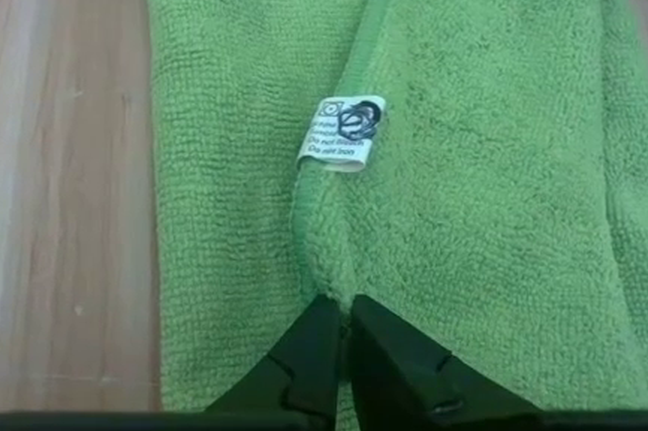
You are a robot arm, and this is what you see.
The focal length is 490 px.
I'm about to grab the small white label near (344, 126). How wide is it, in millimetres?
about 17 millimetres
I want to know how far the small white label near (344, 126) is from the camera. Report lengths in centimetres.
about 12.1 centimetres
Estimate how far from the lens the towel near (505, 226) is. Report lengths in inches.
about 5.1 inches
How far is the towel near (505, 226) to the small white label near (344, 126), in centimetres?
about 5.2 centimetres
